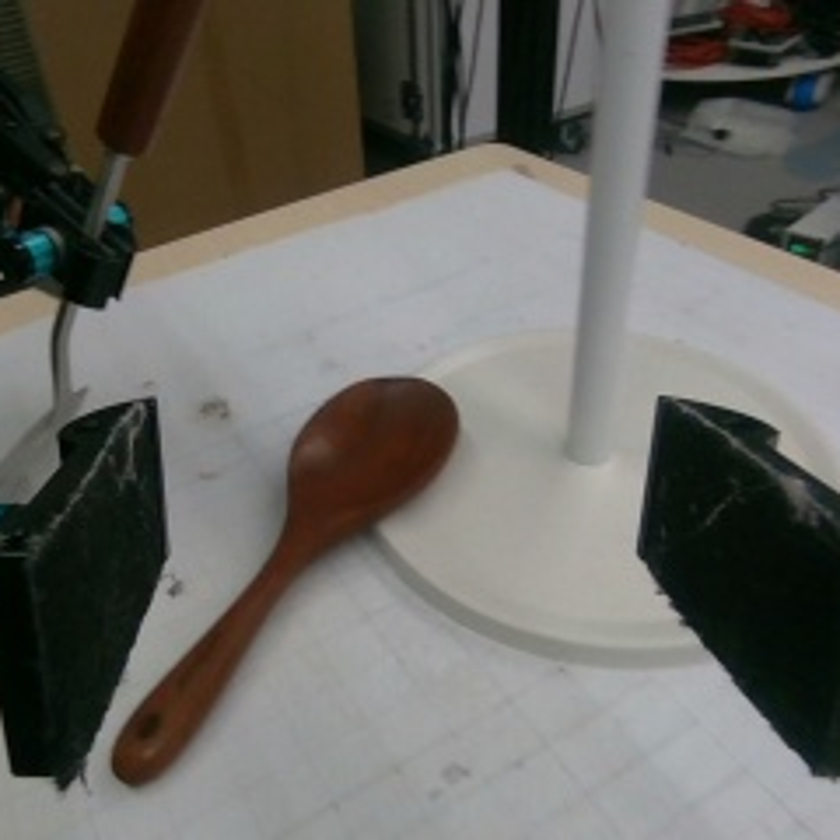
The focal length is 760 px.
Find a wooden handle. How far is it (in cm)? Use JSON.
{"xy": [127, 127], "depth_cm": 23.0}
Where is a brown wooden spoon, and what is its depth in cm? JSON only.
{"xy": [372, 446], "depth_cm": 35.5}
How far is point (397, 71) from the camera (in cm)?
219.9
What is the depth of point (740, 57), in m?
2.444
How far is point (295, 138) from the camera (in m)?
1.947
